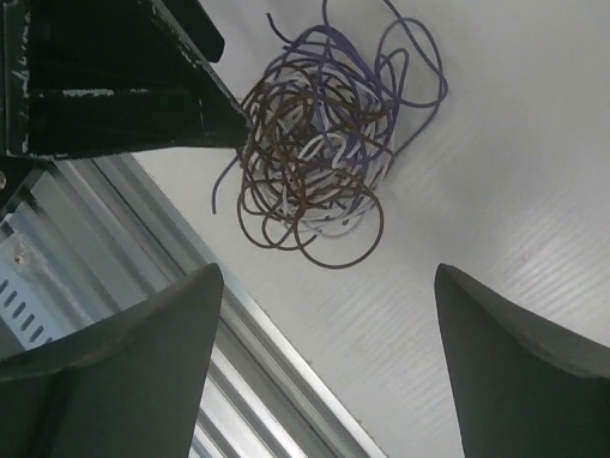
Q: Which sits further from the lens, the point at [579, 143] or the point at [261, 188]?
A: point at [261, 188]
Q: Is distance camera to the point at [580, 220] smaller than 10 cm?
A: no
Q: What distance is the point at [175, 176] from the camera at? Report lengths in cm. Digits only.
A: 29.8
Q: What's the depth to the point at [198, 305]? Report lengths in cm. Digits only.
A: 12.7
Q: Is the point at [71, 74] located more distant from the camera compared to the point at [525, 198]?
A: no
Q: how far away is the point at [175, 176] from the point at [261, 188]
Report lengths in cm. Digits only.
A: 6.3
